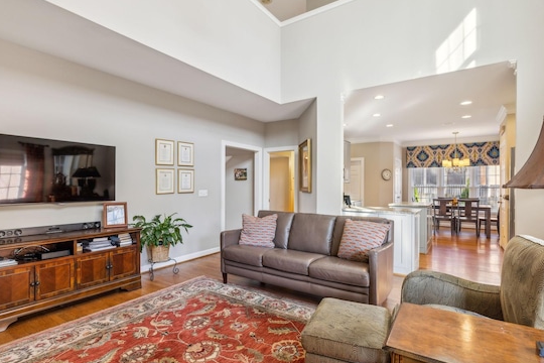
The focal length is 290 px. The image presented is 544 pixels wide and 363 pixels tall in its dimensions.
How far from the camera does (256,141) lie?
20.5ft

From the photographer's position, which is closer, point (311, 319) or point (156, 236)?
point (311, 319)

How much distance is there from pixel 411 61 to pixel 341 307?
10.6 feet

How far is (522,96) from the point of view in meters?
3.23

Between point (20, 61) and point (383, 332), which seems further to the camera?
point (20, 61)

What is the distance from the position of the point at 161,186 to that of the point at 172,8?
231 cm

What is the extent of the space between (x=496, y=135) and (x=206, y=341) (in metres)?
9.26

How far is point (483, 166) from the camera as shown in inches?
342

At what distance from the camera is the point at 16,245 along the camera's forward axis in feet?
8.01

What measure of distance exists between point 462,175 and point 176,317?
931 centimetres

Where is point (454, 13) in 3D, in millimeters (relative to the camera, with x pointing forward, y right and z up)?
(3555, 2118, 1942)

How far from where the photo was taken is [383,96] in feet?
14.7

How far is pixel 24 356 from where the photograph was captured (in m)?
2.02

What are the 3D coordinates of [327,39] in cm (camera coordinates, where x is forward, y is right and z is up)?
(440, 81, 207)

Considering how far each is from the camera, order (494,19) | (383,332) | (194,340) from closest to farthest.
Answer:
(383,332) → (194,340) → (494,19)

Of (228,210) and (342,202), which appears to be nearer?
(342,202)

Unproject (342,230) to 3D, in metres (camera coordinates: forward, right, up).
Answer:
(3.40, 0.80, -0.57)

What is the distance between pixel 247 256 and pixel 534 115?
3400 mm

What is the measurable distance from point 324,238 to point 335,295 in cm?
74

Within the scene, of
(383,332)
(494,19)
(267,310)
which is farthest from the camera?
(494,19)

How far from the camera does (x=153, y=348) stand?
2.14 meters

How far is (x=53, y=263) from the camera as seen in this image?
271 cm

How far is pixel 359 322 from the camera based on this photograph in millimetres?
1730
